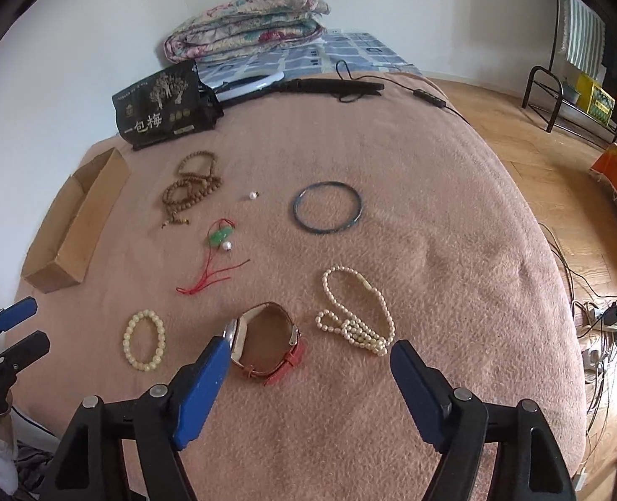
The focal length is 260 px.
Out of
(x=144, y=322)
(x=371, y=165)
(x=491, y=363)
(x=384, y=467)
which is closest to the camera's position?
(x=384, y=467)

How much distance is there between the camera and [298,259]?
0.759ft

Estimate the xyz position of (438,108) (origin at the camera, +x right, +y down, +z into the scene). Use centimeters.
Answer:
(23.9, -26.8, 38.2)

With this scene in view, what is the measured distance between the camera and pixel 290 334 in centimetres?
19.0

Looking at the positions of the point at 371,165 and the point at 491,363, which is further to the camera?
the point at 371,165

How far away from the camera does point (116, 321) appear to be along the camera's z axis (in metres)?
0.220

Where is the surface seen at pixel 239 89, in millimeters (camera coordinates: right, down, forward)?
(-143, -344, 455)

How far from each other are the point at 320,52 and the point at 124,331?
102.7 cm

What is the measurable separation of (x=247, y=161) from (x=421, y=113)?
0.990 ft

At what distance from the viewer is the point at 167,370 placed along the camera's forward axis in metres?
0.186

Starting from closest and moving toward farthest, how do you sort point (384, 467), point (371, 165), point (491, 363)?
point (384, 467), point (491, 363), point (371, 165)

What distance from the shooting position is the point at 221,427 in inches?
6.11

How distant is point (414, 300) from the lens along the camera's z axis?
7.58 inches

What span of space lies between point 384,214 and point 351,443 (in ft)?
0.673

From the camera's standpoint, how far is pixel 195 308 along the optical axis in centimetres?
21.6

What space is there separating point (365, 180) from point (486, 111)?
138.9 cm

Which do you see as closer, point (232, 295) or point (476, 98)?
point (232, 295)

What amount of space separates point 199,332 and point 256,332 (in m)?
0.055

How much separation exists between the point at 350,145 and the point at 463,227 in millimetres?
180

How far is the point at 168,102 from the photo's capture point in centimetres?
38.5

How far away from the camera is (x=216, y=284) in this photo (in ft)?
0.747

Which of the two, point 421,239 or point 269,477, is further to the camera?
point 421,239

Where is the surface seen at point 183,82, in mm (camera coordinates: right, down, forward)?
(-227, -315, 359)
